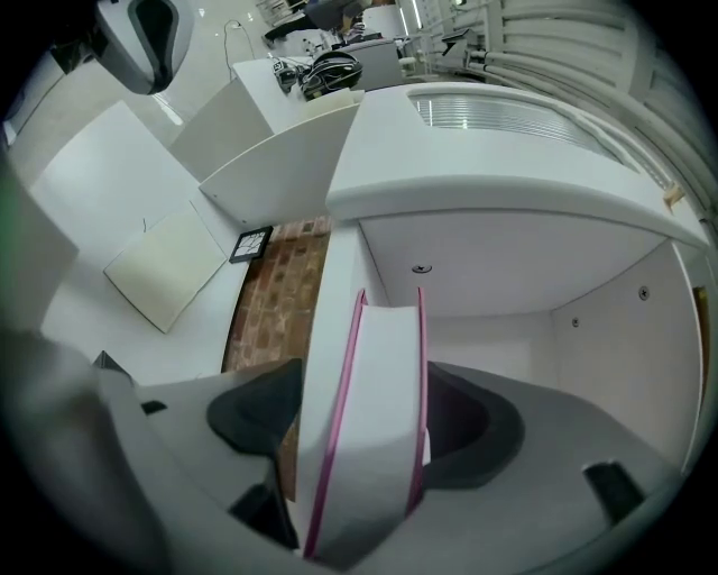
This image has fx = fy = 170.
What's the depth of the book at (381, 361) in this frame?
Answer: Approximately 6.1 centimeters.
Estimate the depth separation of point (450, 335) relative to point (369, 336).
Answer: Approximately 18.8 centimeters.
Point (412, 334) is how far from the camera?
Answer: Approximately 6.6 centimeters.
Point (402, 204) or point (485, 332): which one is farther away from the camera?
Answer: Point (485, 332).
